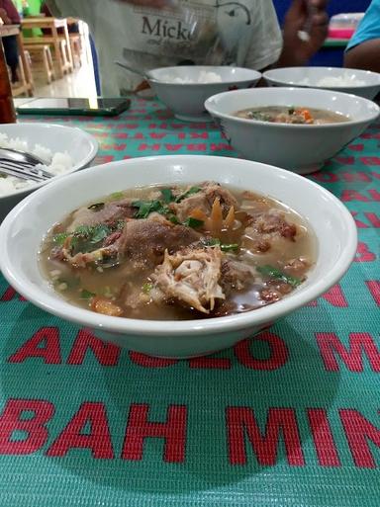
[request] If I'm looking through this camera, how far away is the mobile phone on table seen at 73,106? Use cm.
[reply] The depth is 85.2 centimeters.
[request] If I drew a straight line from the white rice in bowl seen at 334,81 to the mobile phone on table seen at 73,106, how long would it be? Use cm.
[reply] The distance is about 38.0 centimeters.
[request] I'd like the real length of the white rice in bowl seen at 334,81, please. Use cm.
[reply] 9.6 centimeters end to end.
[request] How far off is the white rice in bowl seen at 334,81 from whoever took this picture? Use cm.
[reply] About 86.5 centimeters.
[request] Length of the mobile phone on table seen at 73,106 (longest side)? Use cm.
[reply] Around 16.5 centimeters long.
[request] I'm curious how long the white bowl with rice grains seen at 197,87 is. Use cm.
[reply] My estimate is 14.4 centimeters.
